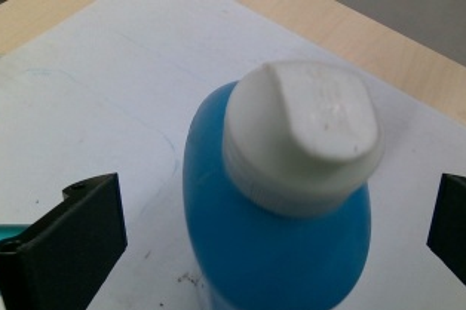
> To pick up the white cap at (303, 150), how wide is it across, in centimeters? Roughly is fine.
3
> Tell which is farther away: the white cap at (303, 150) or the smooth blue plastic bottle at (281, 263).
smooth blue plastic bottle
